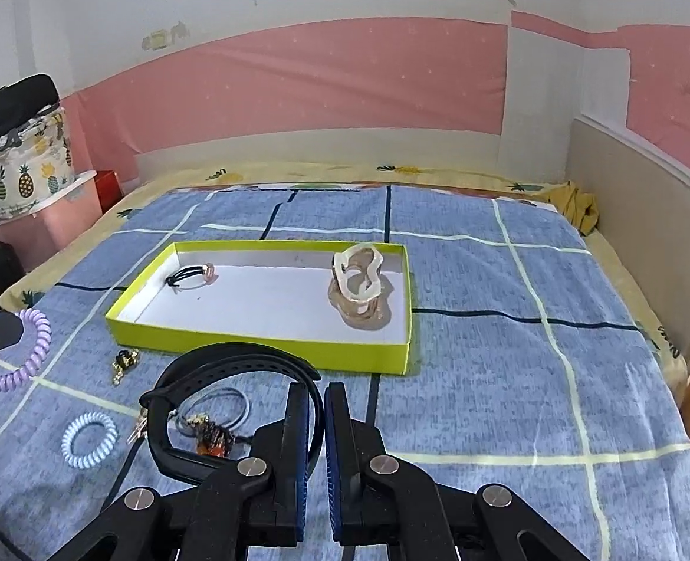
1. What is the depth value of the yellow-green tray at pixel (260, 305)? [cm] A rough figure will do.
35 cm.
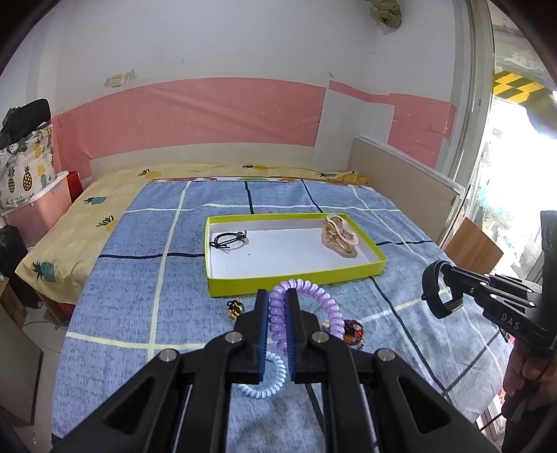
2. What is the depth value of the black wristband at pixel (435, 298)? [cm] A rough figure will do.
14 cm.
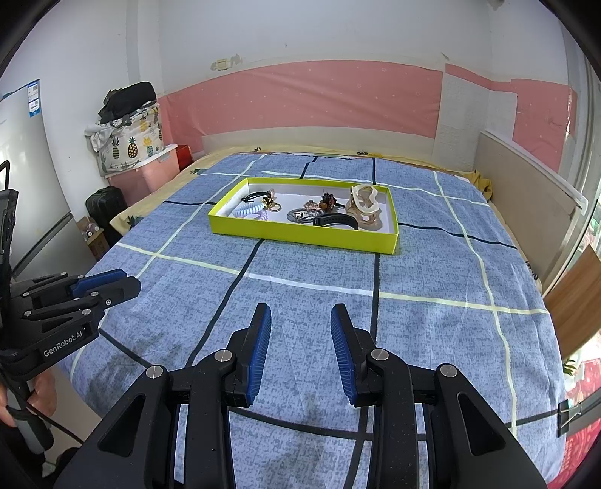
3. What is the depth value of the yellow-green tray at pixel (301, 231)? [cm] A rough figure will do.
31 cm.
